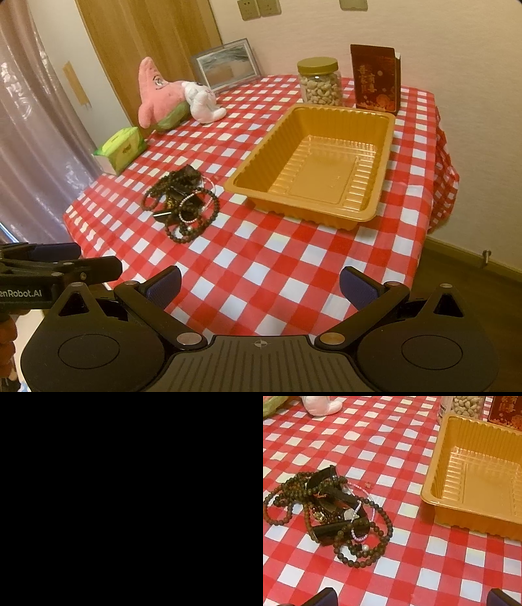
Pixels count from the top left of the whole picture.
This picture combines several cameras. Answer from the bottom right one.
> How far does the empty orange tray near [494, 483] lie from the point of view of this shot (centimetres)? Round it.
Roughly 48 cm.
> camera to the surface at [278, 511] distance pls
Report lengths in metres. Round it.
Roughly 0.39 m.
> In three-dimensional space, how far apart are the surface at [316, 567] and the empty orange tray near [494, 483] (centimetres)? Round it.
Roughly 34 cm.
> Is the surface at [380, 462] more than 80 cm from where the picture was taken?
No.
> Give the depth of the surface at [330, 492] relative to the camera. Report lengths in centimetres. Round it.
Roughly 37 cm.
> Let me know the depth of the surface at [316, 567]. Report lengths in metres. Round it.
Roughly 0.33 m.
